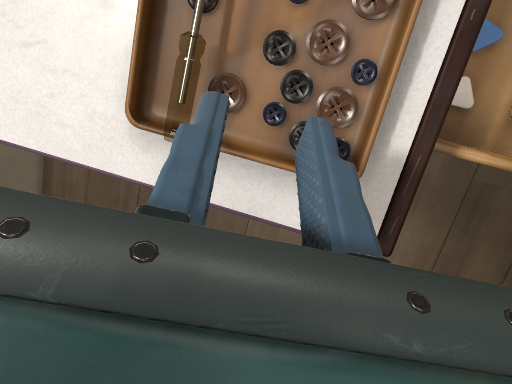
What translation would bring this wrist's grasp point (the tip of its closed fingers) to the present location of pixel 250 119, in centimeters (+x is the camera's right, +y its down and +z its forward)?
(-0.7, -1.9, 8.0)

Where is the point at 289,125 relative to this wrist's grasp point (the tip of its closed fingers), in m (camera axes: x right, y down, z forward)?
(0.018, -0.014, 0.076)

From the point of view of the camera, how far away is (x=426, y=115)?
0.699 feet

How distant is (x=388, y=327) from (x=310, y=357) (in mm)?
16

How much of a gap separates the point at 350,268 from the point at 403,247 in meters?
1.03

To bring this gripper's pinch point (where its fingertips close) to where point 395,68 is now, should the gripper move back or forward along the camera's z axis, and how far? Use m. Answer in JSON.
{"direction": "forward", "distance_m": 0.042}

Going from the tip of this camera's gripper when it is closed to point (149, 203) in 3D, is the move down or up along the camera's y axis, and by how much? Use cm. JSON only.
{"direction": "down", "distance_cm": 3.1}

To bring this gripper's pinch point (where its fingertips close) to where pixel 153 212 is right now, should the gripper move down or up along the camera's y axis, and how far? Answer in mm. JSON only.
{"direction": "down", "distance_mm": 32}

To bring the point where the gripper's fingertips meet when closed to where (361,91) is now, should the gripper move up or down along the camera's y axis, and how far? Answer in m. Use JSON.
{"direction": "up", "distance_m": 0.032}

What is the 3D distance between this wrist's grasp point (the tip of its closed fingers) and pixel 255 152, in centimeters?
7.8

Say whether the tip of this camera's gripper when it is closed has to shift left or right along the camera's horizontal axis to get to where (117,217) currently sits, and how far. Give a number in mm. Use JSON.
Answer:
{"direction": "left", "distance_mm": 28}

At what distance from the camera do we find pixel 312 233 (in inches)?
4.28

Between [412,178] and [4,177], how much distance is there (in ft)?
3.78

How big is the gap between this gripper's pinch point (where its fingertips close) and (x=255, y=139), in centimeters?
8.3

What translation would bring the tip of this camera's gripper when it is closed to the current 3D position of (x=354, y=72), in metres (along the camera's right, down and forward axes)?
(0.054, -0.042, 0.058)

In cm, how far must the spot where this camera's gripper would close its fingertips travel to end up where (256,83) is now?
8.4

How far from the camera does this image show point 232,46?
0.22 m

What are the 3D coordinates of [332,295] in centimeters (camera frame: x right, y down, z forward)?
(1.3, 1.8, 6.2)

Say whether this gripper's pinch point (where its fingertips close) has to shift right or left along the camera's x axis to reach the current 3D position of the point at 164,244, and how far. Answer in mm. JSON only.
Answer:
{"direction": "left", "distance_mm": 19}

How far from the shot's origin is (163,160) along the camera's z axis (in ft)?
0.83
